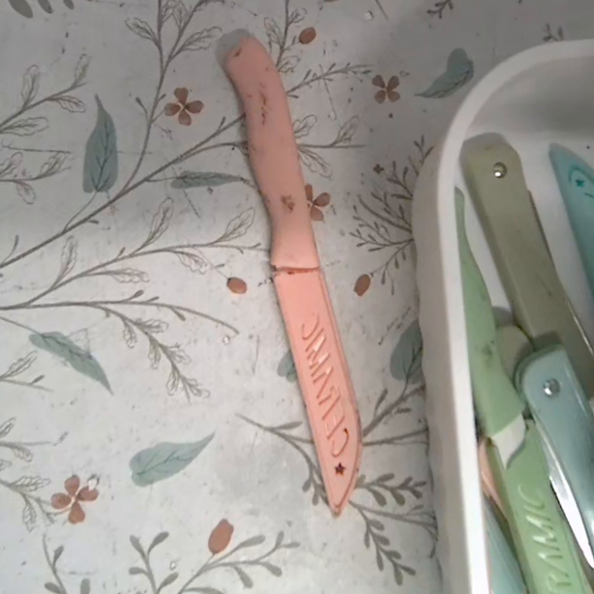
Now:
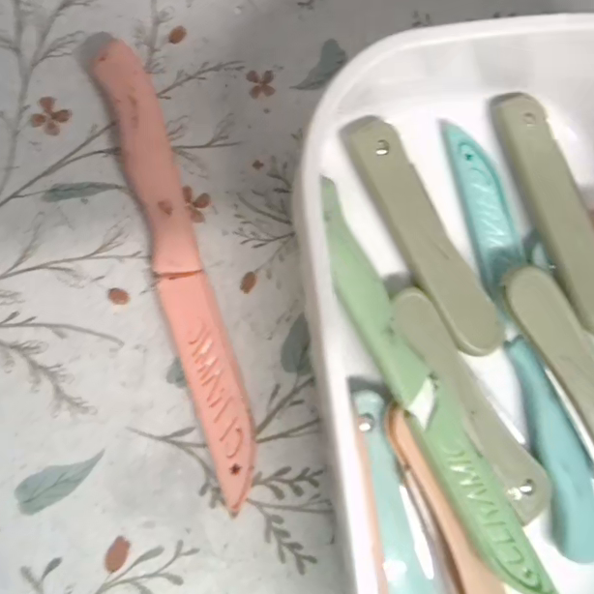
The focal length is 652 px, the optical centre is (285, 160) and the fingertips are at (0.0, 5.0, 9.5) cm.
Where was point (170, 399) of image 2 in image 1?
[280, 391]
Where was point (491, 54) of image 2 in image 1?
out of view
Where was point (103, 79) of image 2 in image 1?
[236, 74]
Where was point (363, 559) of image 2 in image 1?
[476, 573]
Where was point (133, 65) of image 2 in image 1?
[265, 62]
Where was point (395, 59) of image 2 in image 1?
[536, 72]
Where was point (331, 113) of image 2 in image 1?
[467, 122]
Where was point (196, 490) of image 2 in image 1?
[300, 485]
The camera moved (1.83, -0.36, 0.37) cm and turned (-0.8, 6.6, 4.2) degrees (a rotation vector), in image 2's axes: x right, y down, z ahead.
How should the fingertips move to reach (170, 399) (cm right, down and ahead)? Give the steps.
Same point in image 1: (280, 391)
Lens distortion: small
Corrected for the turn = (280, 391) rotated by (0.8, -6.6, -4.2) degrees = (221, 385)
Disparity in x = 221 - 170 = 51 px
Pixels from centre = 221 - 285 = -64 px
Depth = (focal length * move right - pixels from centre * move ahead) / disparity = (652 * 1.83 - (-64) * 0.37) / 51 = (1193.16 - (-23.68)) / 51 = 1216.84 / 51 = 23.9 cm
Right of the camera ≈ -4.2 cm
Down from the camera ≈ 8.2 cm
Offset = (right, down, depth) - fingertips = (-4.2, 8.2, 23.9) - (0.0, 5.0, 9.5) = (-4.2, 3.2, 14.4) cm
Between the fingers? no
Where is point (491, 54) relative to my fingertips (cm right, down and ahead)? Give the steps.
Same point in image 1: out of view, so can't triangulate
Estimated depth ≈ 23.8 cm
Right of the camera ≈ 7.5 cm
Down from the camera ≈ -3.6 cm
Offset = (right, down, depth) - fingertips = (7.5, -3.6, 23.8) - (0.0, 5.0, 9.5) = (7.5, -8.6, 14.3) cm
Between the fingers? no
